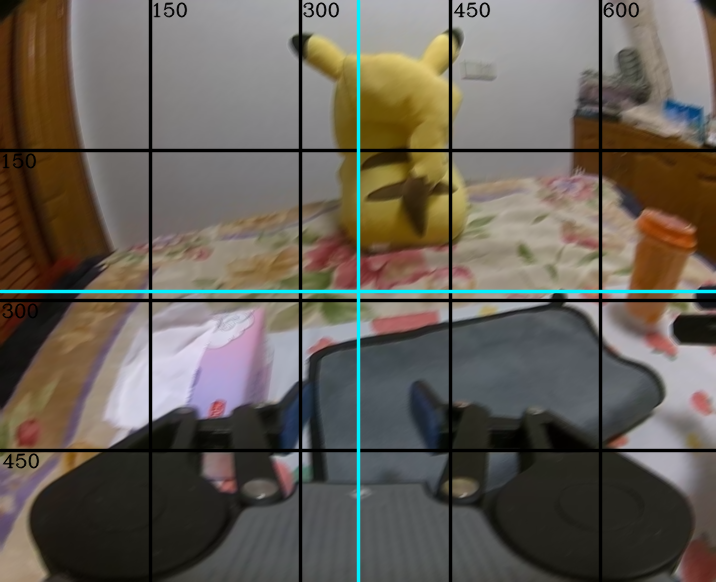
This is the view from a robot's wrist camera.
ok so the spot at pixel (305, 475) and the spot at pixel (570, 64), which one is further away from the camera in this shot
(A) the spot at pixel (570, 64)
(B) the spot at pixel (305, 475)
A

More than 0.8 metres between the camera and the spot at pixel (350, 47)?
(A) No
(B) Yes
B

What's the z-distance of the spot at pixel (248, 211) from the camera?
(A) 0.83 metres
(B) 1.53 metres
B

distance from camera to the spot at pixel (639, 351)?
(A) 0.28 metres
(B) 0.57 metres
A

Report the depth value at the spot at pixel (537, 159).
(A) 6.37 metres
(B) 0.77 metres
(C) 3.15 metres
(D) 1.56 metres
D

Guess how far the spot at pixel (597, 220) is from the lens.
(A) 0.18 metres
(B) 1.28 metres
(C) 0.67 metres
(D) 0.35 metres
C

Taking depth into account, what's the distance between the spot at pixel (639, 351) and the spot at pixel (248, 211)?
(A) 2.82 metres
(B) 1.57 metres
B

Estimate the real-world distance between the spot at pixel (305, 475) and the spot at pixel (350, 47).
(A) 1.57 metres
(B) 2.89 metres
A

